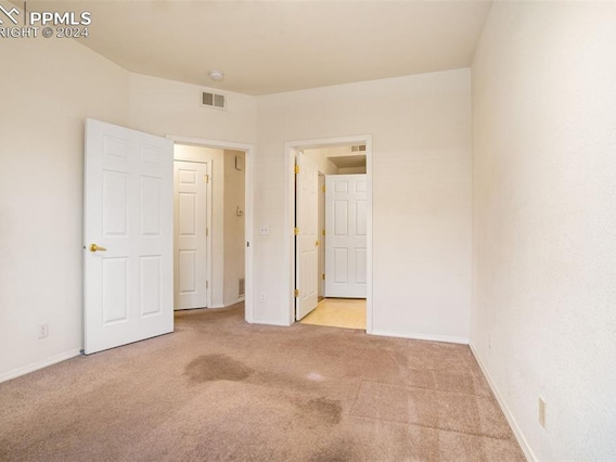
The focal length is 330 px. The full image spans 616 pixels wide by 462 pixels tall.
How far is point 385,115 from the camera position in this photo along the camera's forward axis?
3.45m

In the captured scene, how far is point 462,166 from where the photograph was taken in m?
3.22

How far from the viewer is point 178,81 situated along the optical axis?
351 cm

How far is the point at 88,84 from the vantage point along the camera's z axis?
2.89 metres

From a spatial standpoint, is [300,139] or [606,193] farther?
[300,139]

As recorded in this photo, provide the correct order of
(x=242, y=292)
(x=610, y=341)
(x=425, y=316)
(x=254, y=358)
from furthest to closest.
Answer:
(x=242, y=292) → (x=425, y=316) → (x=254, y=358) → (x=610, y=341)

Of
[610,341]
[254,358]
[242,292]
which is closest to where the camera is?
[610,341]

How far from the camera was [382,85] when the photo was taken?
3462 mm

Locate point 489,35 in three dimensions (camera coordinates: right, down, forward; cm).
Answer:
(131, -141, 238)

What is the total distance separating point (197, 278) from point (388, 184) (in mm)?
2871

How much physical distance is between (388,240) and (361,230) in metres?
2.03

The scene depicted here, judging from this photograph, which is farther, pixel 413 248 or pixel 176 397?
pixel 413 248

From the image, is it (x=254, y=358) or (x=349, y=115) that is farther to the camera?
(x=349, y=115)

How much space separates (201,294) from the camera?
14.9 ft

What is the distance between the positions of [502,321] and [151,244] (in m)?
3.06

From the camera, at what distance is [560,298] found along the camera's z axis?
4.17ft

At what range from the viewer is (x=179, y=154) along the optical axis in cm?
442

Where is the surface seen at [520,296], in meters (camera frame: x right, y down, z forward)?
(1.10, 0.34, 1.71)

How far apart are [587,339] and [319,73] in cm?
307

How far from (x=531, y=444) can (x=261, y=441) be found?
1268 millimetres

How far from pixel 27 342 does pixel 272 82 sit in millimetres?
3180

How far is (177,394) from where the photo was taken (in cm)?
212

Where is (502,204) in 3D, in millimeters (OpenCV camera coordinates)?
(1203, -164, 2040)
